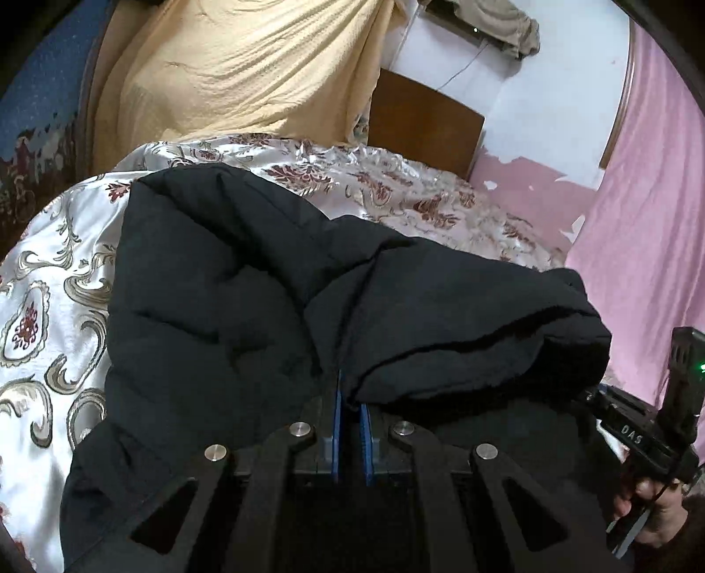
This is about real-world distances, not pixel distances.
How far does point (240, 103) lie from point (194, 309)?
922 mm

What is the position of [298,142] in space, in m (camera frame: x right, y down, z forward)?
(-0.181, -0.591, 0.838)

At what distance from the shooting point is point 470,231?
0.631 metres

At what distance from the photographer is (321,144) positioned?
1039 millimetres

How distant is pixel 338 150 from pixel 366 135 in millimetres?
366

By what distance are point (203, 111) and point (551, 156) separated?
147.1 centimetres

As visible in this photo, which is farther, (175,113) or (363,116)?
(363,116)

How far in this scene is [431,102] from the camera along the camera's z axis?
1150 millimetres

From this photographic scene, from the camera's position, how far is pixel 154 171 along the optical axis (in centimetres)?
29.9

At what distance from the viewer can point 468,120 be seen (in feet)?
4.017

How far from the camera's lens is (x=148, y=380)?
0.354 feet

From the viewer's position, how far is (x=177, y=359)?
4.86 inches

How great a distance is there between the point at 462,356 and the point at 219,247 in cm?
16.8

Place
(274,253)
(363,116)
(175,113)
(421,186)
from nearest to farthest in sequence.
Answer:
(274,253) → (175,113) → (421,186) → (363,116)

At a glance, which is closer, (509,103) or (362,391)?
(362,391)

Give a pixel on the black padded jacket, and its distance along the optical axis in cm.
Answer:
[229, 309], 14.9 cm

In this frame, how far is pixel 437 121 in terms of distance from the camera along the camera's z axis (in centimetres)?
122.1

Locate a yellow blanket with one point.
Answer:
(229, 79)

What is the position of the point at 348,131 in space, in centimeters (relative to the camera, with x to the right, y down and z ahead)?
(-0.3, -87.3, 115.1)
